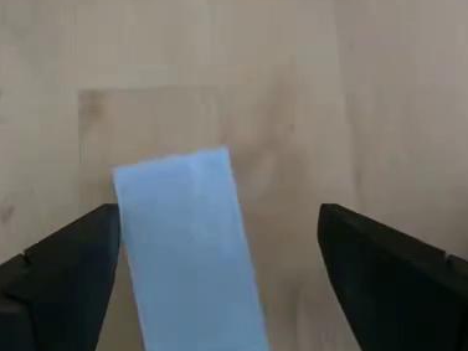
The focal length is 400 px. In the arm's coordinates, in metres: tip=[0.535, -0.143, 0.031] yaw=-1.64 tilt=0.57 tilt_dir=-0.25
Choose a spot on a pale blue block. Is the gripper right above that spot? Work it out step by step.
Pale blue block: at (190, 254)
Going straight down, the gripper lands at: (213, 218)
Offset right in the image ≈ -0.007 m
Offset up in the image ≈ -0.011 m
Image right, in the arm's axes = (cos(yaw), sin(yaw)) = (cos(-1.64), sin(-1.64)) = (-0.069, -0.998)
Image up, in the arm's axes = (-sin(yaw), cos(yaw)) = (0.998, -0.069)
Move = offset right * image right + offset up * image up = -0.007 * (-0.069, -0.998) + (-0.011) * (0.998, -0.069) = (-0.010, 0.008) m
Target = tip + move = (0.535, -0.143) + (-0.010, 0.008) = (0.525, -0.135) m
Length of the move = sqrt((-0.010)^2 + 0.008^2) = 0.013 m
Lined up (within 0.02 m)? 0.013 < 0.02, so yes
